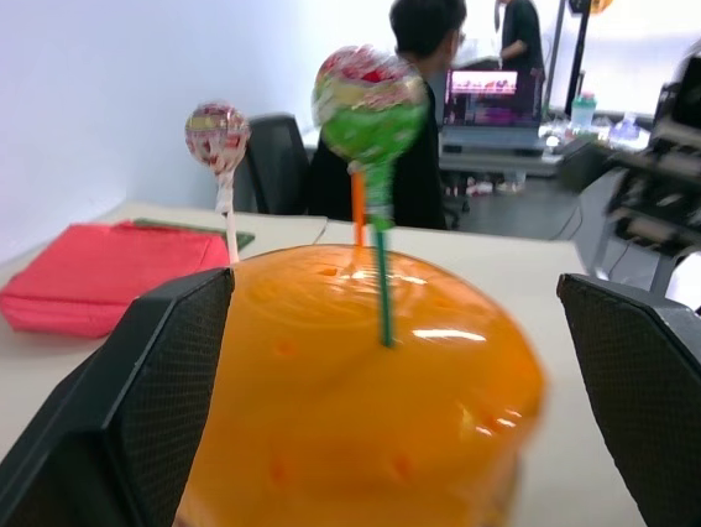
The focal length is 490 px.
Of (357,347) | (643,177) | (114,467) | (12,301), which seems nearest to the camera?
(114,467)

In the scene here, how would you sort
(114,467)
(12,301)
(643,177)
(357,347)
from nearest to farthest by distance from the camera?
(114,467) → (357,347) → (643,177) → (12,301)

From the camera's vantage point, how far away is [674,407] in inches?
2.57

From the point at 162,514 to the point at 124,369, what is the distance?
0.075ft

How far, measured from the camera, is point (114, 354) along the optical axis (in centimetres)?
6.5

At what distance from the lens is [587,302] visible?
0.09 metres

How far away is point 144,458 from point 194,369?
19mm

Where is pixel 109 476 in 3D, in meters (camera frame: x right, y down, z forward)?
(-0.029, 0.026, 0.059)

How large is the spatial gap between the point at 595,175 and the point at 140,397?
23.8 centimetres

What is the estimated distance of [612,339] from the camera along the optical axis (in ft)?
0.27

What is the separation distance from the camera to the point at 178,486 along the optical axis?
0.243 feet

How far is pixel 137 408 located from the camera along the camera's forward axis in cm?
6.2

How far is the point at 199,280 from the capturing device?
90mm

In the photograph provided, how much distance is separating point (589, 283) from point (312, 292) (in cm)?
8.4

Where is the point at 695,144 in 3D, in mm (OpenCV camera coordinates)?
(171, -59, 235)

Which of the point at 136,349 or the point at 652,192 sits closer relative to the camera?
the point at 136,349

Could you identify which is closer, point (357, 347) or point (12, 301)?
point (357, 347)

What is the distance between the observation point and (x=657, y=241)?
0.833ft

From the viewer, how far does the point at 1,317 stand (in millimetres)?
531

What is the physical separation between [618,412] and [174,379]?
70 millimetres

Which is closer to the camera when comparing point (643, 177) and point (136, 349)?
point (136, 349)

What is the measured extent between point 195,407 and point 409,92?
8.9cm

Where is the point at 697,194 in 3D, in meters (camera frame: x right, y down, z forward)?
(0.173, -0.034, 0.236)
